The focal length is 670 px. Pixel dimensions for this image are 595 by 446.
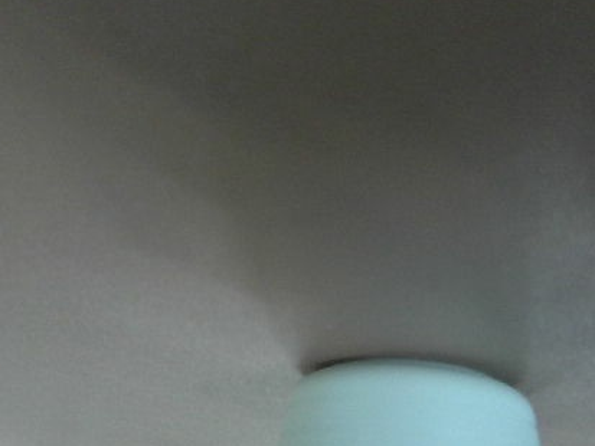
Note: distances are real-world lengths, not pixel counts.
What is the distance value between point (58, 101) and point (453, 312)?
0.238 feet

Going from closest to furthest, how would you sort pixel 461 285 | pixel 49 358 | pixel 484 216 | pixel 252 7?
pixel 252 7
pixel 484 216
pixel 461 285
pixel 49 358

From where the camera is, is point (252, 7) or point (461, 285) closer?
point (252, 7)

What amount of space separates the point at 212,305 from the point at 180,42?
7.3 cm

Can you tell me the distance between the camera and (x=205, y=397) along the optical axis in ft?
0.69

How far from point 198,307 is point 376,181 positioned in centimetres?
6.2

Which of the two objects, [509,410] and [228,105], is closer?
[228,105]

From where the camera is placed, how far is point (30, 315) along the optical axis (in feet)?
0.49

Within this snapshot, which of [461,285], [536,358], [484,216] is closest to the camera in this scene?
[484,216]

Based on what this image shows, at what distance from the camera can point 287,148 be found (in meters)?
0.07

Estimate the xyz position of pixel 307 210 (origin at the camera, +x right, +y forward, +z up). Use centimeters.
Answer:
(0.1, 8.7, 0.2)

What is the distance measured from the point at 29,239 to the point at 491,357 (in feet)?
0.30

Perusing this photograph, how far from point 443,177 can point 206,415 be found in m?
0.18

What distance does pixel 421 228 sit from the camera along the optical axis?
3.42 inches

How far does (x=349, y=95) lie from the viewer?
65 mm

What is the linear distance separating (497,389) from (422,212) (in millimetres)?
72

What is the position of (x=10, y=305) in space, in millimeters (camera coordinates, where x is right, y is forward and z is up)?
(-59, 143, -17)

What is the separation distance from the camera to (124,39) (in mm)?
62

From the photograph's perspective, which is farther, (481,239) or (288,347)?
(288,347)

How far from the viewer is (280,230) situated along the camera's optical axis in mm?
94

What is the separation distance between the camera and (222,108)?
0.07 metres

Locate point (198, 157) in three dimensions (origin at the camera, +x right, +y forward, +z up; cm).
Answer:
(-1.1, 7.9, 0.8)

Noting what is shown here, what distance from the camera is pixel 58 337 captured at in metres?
0.16
